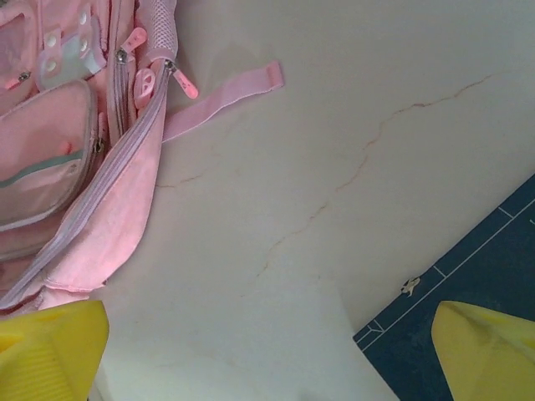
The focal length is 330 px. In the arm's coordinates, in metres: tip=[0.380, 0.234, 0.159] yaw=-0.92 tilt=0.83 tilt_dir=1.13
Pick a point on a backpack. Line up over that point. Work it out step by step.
Backpack: pixel (75, 167)
Where the gripper would land: (366, 300)
Offset right in the image ≈ -0.245 m
Offset up in the image ≈ 0.115 m
Image right, in the arm's axes = (cos(yaw), sin(yaw)) = (cos(-0.92), sin(-0.92)) = (0.606, -0.796)
Image up, in the arm's axes = (-sin(yaw), cos(yaw)) = (0.796, 0.606)
Move = offset right × image right + offset up × image up = -0.245 × (0.606, -0.796) + 0.115 × (0.796, 0.606) = (-0.057, 0.265) m
Goal = tip + move = (0.380, 0.234) + (-0.057, 0.265) = (0.323, 0.499) m
Distance to move = √((-0.057)² + 0.265²) = 0.271 m
Lined up before moving (within 0.02 m)? 0.271 ≥ 0.02, so no
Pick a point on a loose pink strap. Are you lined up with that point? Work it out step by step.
Loose pink strap: pixel (221, 96)
Where the gripper would land: (366, 300)
Offset right in the image ≈ -0.117 m
Offset up in the image ≈ 0.181 m
Image right, in the arm's axes = (cos(yaw), sin(yaw)) = (cos(-0.92), sin(-0.92)) = (0.606, -0.796)
Image up, in the arm's axes = (-sin(yaw), cos(yaw)) = (0.796, 0.606)
Move = offset right × image right + offset up × image up = -0.117 × (0.606, -0.796) + 0.181 × (0.796, 0.606) = (0.073, 0.203) m
Goal = tip + move = (0.380, 0.234) + (0.073, 0.203) = (0.453, 0.437) m
Distance to move = √(0.073² + 0.203²) = 0.216 m
Lined up (within 0.02 m)? 0.216 ≥ 0.02, so no
